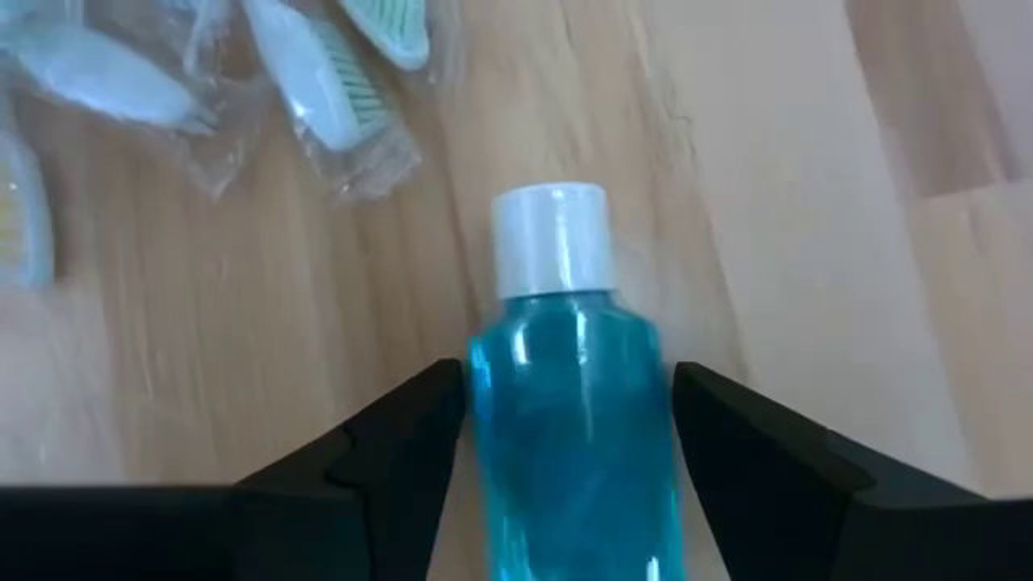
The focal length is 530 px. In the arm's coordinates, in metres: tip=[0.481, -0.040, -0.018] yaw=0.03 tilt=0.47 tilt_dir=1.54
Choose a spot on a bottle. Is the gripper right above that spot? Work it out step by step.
Bottle: at (568, 386)
Where the gripper would land: (567, 381)
Gap right in the picture ~ -0.002 m
Gap up in the picture ~ 0.000 m
Picture right, in the arm's axes = (cos(yaw), sin(yaw)) = (cos(0.03), sin(0.03)) = (1.000, 0.030)
Picture up, in the arm's axes = (-sin(yaw), cos(yaw)) = (-0.030, 1.000)
Move = gap right * picture right + gap up * picture up = -0.002 * (1.000, 0.030) + 0.000 * (-0.030, 1.000) = (-0.002, 0.000) m
Goal = tip + move = (0.481, -0.040) + (-0.002, 0.000) = (0.479, -0.040) m
Distance to move = sqrt((-0.002)**2 + 0.000**2) = 0.002 m
Lined up (within 0.02 m)? 0.002 < 0.02, so yes
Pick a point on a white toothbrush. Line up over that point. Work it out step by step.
White toothbrush: at (331, 97)
Where the gripper would land: (567, 381)
Gap right in the picture ~ -0.044 m
Gap up in the picture ~ 0.051 m
Picture right, in the arm's axes = (cos(yaw), sin(yaw)) = (cos(0.03), sin(0.03)) = (1.000, 0.030)
Picture up, in the arm's axes = (-sin(yaw), cos(yaw)) = (-0.030, 1.000)
Move = gap right * picture right + gap up * picture up = -0.044 * (1.000, 0.030) + 0.051 * (-0.030, 1.000) = (-0.046, 0.050) m
Goal = tip + move = (0.481, -0.040) + (-0.046, 0.050) = (0.435, 0.010) m
Distance to move = sqrt((-0.046)**2 + 0.050**2) = 0.068 m
Lined up before the move (within 0.02 m)? 0.068 >= 0.02, so no
